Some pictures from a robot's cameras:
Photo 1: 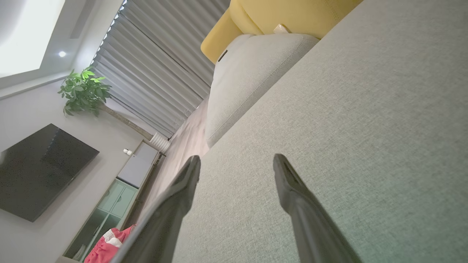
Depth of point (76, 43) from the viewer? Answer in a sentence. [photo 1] Seen from the camera, point (76, 43) lies at a depth of 3.1 meters.
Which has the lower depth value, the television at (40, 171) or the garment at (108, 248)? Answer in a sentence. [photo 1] From the camera's viewpoint, the closer of the television at (40, 171) and the garment at (108, 248) is the garment.
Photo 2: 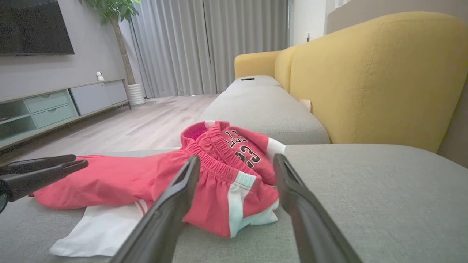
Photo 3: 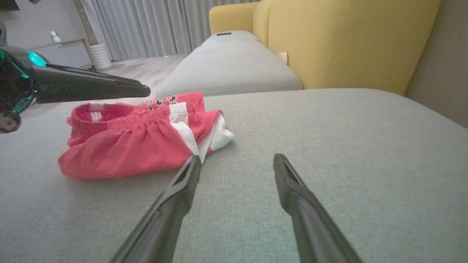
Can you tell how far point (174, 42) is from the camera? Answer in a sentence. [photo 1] Point (174, 42) has a depth from the camera of 3.4 meters.
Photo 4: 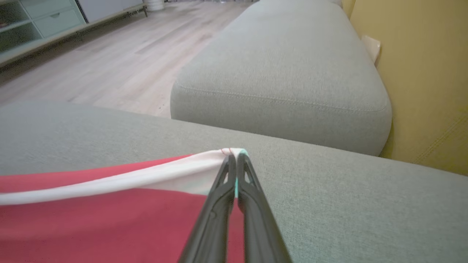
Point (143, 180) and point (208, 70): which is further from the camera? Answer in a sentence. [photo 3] Comparing point (208, 70) and point (143, 180), the more distant object is point (208, 70).
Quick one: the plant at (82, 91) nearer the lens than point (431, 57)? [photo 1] No
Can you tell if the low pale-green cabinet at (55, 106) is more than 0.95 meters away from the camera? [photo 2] Yes
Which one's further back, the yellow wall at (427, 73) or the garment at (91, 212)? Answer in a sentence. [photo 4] Of the yellow wall at (427, 73) and the garment at (91, 212), the more remote from the camera is the yellow wall.
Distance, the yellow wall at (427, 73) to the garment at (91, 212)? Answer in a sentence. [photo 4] Going straight from the yellow wall at (427, 73) to the garment at (91, 212) covers 0.6 meters.
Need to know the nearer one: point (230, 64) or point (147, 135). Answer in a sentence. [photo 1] From the camera's viewpoint, the closer of point (230, 64) and point (147, 135) is point (230, 64).
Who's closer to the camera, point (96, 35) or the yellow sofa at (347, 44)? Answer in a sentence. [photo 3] Looking at point (96, 35) and the yellow sofa at (347, 44), the camera sits closer to the yellow sofa at (347, 44).
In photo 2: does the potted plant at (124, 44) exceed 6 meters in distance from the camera No
